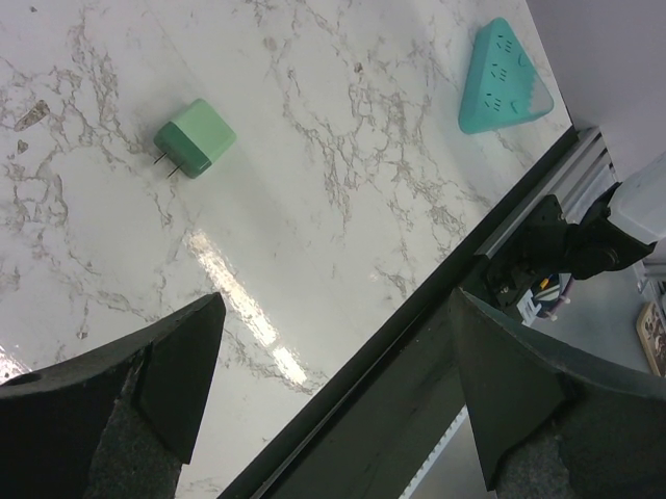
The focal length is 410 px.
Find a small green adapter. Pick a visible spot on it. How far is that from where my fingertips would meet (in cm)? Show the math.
Where the fingertips would meet: at (334, 301), depth ~ 14.9 cm
Small green adapter: at (198, 135), depth ~ 29.5 cm
Ahead = object depth - fingertip depth = 29.5 - 14.9 = 14.6 cm
Right of the fingertips ~ -10.1 cm
Down from the fingertips ~ -10.2 cm
Straight-line distance = sqrt(ahead**2 + right**2 + down**2) = sqrt(14.6**2 + (-10.1)**2 + (-10.2)**2) = 20.5 cm
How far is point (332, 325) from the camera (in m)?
0.382
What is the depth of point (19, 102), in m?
0.260
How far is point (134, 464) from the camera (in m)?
0.087
